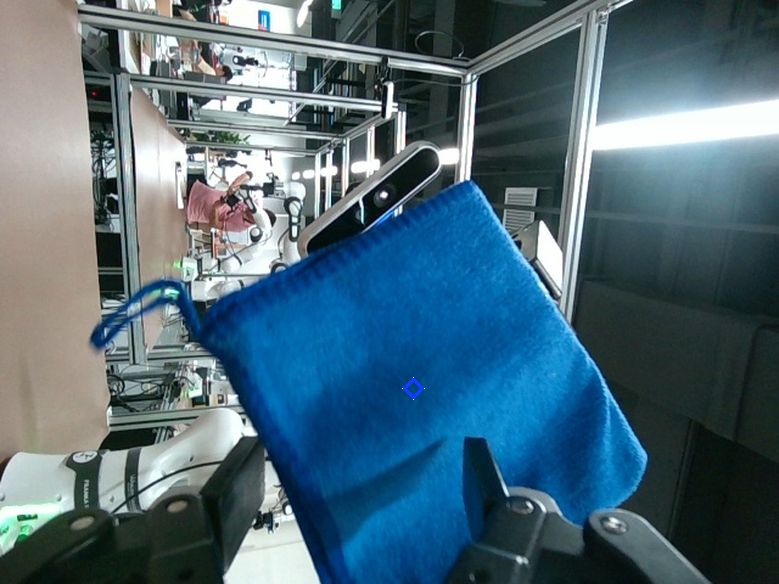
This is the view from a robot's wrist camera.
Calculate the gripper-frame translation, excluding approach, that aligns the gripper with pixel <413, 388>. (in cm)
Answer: right by 1.7 cm / up by 3.0 cm
